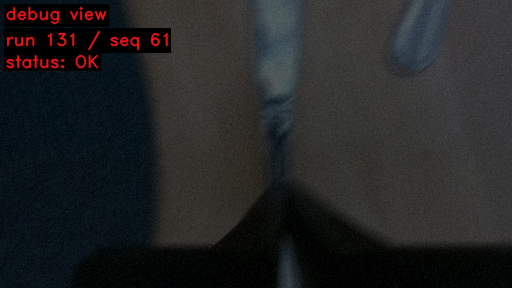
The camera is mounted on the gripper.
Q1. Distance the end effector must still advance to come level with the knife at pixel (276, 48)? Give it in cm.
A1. about 2.3 centimetres

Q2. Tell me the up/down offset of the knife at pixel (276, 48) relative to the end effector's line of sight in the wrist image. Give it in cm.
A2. 5.6 centimetres up

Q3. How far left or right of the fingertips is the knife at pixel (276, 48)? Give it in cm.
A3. 0.3 centimetres to the left

